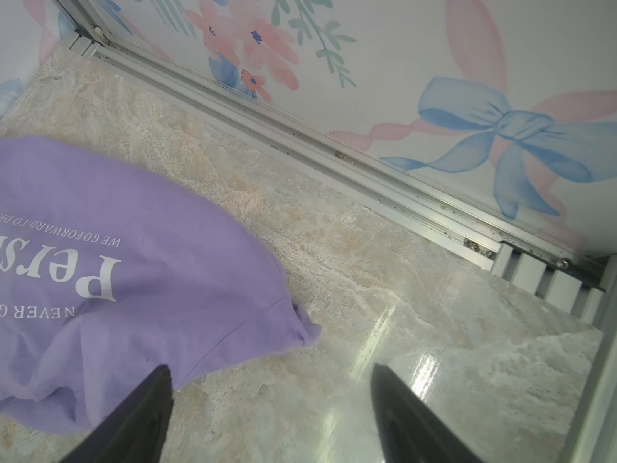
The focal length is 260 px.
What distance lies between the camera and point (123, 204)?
0.824ft

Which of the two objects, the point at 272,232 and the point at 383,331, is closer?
the point at 383,331

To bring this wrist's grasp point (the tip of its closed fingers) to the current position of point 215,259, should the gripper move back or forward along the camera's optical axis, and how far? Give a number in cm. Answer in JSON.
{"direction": "forward", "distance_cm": 13.6}

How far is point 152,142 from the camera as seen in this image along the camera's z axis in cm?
29.4

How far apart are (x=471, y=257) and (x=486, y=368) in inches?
3.45

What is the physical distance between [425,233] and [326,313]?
11.9 centimetres

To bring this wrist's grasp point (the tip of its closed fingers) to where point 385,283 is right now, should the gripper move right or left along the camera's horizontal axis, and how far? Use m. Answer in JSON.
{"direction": "right", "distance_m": 0.084}

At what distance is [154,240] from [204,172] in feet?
0.30

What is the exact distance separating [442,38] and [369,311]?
0.660 ft

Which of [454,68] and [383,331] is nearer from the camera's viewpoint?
[454,68]

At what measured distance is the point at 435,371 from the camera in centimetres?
24.0

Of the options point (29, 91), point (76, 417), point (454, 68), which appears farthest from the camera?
point (29, 91)

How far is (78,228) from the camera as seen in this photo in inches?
9.59

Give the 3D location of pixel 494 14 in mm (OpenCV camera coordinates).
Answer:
(101, -112, 160)

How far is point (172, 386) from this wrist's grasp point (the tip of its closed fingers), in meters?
0.14

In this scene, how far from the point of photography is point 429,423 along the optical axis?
6.7 centimetres

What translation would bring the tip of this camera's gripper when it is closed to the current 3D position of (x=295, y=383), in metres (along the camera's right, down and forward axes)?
(0.002, 0.079, 0.143)

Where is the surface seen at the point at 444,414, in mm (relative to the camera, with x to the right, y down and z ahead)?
(110, 142, 233)

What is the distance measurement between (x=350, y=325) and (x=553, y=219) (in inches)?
8.07

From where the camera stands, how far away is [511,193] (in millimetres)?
269

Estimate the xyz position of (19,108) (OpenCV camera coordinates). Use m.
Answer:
(-0.405, -0.163, 0.308)

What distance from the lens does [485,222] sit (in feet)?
0.94

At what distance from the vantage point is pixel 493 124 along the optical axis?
218mm

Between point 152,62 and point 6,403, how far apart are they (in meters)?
0.44

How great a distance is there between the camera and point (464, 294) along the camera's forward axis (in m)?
0.25

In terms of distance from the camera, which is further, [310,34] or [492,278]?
[492,278]

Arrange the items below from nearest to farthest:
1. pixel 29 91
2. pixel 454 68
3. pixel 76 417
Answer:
pixel 454 68, pixel 76 417, pixel 29 91
